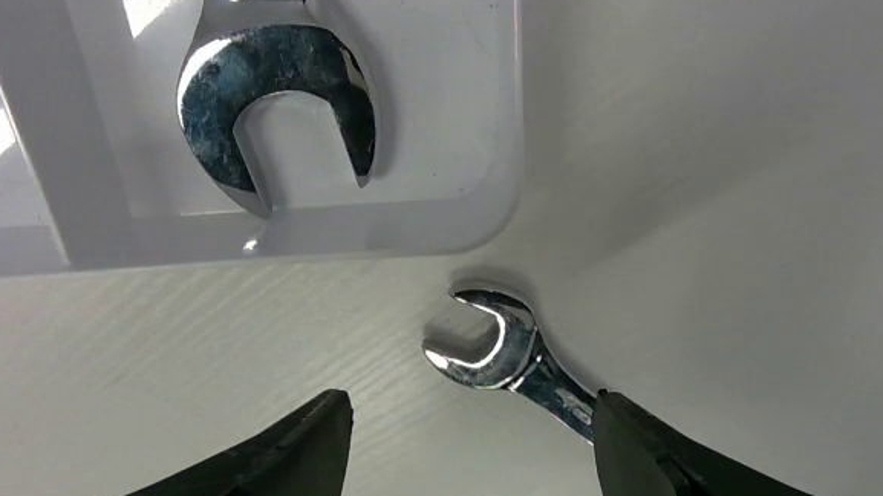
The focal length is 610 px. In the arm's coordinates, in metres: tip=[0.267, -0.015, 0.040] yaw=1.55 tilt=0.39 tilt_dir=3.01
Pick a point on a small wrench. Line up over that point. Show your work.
Small wrench: at (496, 352)
Spot straight below the gripper: (465, 332)
Error right in the image: about 0.009 m
Error up in the image: about -0.005 m
Image right, in the arm's axes = (cos(yaw), sin(yaw)) = (cos(1.55), sin(1.55)) = (0.021, 1.000)
Image up, in the arm's axes = (-sin(yaw), cos(yaw)) = (-1.000, 0.021)
Move = error right * image right + error up * image up = 0.009 * (0.021, 1.000) + (-0.005) * (-1.000, 0.021) = (0.005, 0.009) m
Goal = tip + move = (0.267, -0.015) + (0.005, 0.009) = (0.272, -0.006) m
Length of the move = sqrt(0.005^2 + 0.009^2) = 0.010 m
Lined up before moving (within 0.02 m)? 0.010 < 0.02, so yes
